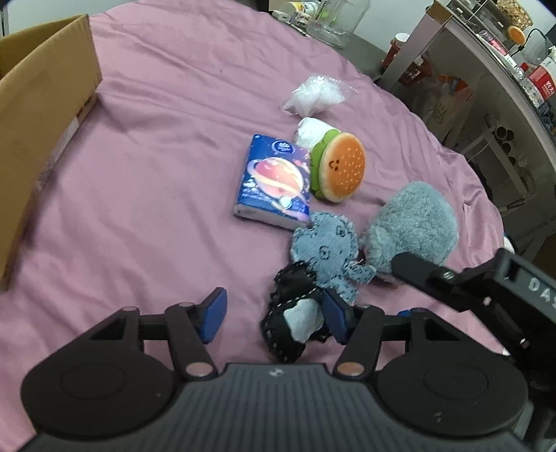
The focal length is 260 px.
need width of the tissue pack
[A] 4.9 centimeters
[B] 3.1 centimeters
A
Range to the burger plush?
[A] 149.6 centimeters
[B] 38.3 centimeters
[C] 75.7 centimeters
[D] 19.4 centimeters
D
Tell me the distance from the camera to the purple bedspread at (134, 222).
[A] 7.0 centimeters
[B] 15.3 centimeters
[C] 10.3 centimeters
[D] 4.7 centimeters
B
